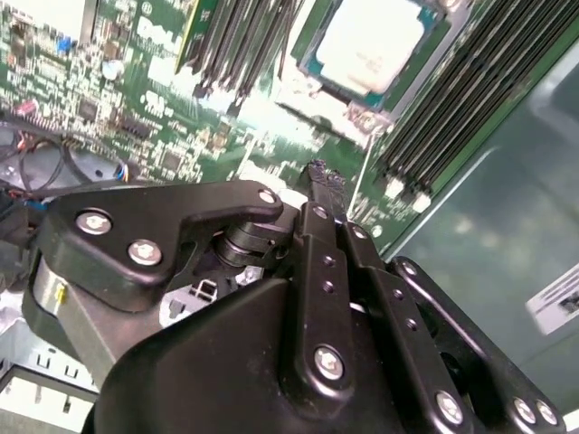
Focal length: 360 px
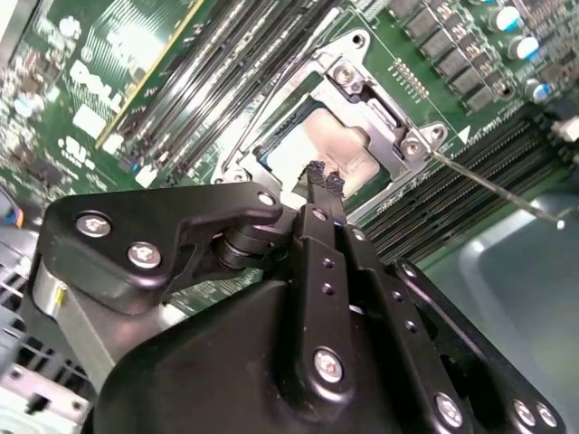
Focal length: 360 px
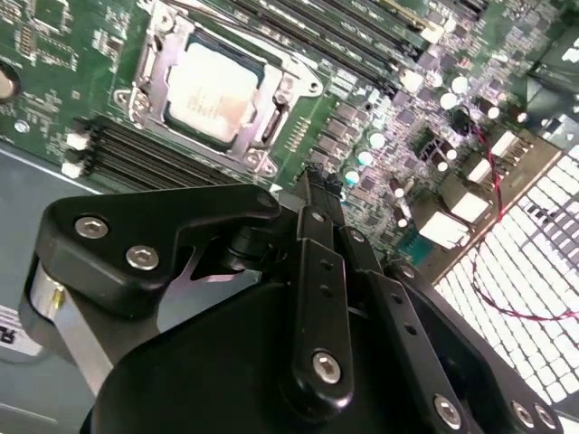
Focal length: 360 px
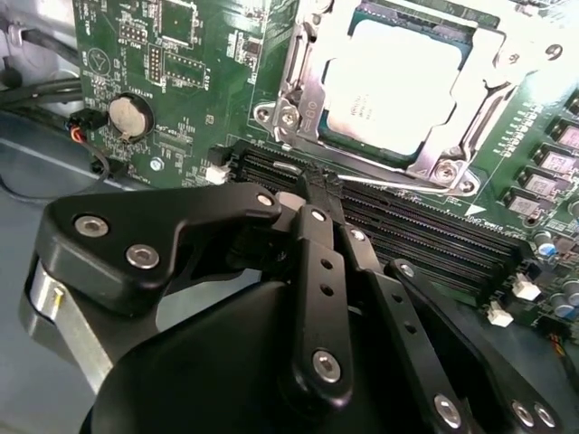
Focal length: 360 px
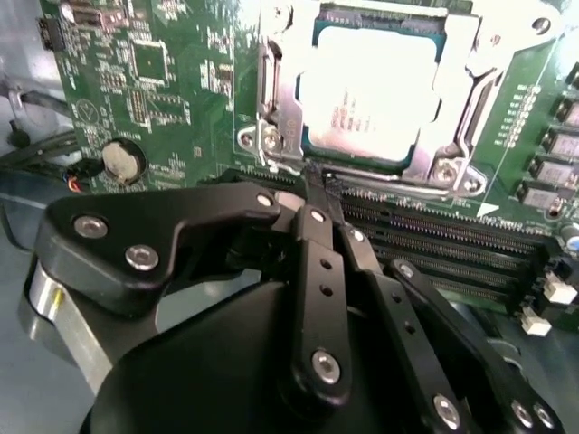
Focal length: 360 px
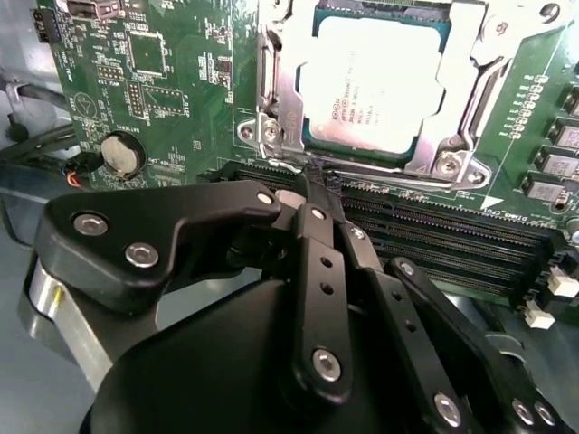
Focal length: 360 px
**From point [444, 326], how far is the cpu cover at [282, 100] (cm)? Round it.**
Best guess: 9 centimeters.

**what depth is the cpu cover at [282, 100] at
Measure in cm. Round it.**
Approximately 14 centimeters.

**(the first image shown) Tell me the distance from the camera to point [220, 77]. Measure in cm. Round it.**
Its depth is about 20 centimeters.

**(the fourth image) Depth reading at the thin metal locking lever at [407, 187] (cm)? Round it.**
That's 16 centimeters.

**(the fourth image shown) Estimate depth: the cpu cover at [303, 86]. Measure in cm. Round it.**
It's about 14 centimeters away.

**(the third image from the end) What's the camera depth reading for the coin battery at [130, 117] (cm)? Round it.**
That's 17 centimeters.

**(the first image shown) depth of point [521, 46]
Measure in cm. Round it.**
That's 18 centimeters.

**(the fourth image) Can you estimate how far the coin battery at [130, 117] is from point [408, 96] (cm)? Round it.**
Just about 13 centimeters.

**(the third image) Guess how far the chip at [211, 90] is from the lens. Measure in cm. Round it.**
I'd say 19 centimeters.

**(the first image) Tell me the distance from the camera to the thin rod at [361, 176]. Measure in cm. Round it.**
The depth is 23 centimeters.

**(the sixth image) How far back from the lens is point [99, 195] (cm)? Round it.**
Estimated at 8 centimeters.

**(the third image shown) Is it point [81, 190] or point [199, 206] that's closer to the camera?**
Looks like point [199, 206].

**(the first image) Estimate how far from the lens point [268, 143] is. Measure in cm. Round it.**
22 centimeters from the camera.

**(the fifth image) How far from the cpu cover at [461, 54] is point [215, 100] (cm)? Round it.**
That's roughly 9 centimeters.

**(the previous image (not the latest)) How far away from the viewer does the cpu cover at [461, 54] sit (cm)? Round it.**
11 centimeters or so.

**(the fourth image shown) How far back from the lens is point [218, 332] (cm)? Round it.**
Maybe 7 centimeters.

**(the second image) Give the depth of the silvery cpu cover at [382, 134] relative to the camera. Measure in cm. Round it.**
It's roughly 16 centimeters from the lens.

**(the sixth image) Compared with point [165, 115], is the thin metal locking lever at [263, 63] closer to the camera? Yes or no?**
Yes

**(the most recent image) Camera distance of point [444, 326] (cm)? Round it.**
Looks like 10 centimeters.

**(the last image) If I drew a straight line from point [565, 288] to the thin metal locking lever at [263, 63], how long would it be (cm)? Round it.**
I get 14 centimeters.

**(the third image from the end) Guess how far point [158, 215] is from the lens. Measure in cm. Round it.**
Looks like 8 centimeters.

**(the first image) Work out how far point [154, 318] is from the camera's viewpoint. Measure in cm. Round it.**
Maybe 7 centimeters.

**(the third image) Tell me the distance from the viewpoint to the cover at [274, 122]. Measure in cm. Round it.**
Its depth is about 20 centimeters.

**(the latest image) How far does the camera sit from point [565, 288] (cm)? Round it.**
13 centimeters.

